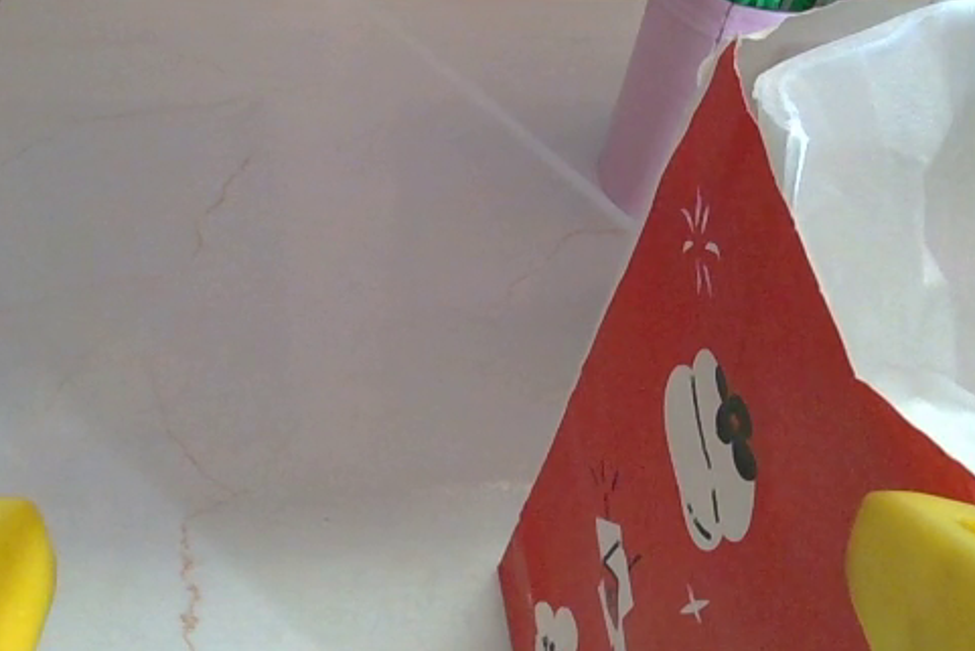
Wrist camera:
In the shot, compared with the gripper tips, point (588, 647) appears lower.
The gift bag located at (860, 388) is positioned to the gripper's right.
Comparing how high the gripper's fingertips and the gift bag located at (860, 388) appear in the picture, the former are lower.
